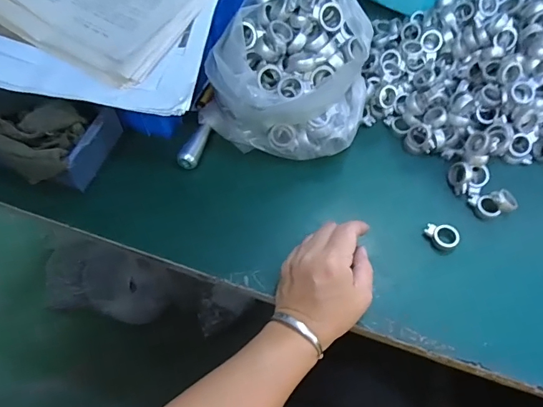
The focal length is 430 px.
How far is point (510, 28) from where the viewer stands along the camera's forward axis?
503 mm

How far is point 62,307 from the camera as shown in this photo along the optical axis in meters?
1.084

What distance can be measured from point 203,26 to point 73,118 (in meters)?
0.154

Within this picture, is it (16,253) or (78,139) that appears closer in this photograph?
(78,139)

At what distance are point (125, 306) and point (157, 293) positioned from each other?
79mm

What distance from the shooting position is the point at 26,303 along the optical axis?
4.243ft

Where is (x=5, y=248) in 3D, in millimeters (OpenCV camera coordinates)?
(-808, 142, 1329)

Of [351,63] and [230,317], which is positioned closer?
[351,63]

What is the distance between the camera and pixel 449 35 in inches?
20.62

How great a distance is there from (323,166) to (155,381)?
949 mm

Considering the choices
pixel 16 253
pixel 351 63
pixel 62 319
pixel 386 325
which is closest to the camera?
pixel 386 325

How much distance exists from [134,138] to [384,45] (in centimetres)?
33.8

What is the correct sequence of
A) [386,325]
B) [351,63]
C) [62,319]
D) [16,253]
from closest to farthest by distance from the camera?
[386,325] → [351,63] → [62,319] → [16,253]

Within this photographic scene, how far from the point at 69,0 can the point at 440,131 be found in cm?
40.7

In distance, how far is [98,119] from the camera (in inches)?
17.22

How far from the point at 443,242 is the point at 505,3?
0.322 meters

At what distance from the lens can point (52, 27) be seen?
43.5 cm

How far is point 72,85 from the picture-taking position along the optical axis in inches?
16.12

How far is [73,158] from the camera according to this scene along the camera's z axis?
16.39 inches

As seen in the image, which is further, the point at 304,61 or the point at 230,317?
the point at 230,317

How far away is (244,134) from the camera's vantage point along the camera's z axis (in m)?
0.470

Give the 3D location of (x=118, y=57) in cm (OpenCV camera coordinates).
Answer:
(-14.1, -13.3, 41.5)

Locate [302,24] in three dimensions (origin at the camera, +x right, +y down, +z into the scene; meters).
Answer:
(0.031, -0.171, 0.427)
